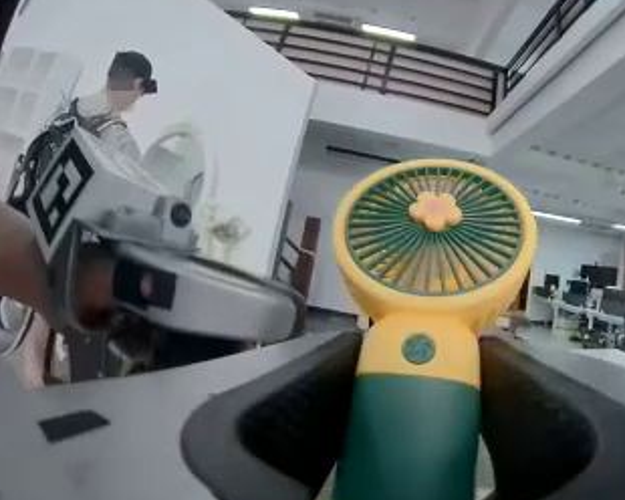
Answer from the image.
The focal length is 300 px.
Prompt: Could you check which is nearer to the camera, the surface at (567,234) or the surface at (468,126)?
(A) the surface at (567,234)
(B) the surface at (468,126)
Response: (B) the surface at (468,126)

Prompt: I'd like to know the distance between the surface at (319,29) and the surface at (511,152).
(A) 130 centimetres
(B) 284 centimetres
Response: (B) 284 centimetres

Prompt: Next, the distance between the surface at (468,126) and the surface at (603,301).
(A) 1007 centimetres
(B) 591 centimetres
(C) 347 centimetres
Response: (C) 347 centimetres

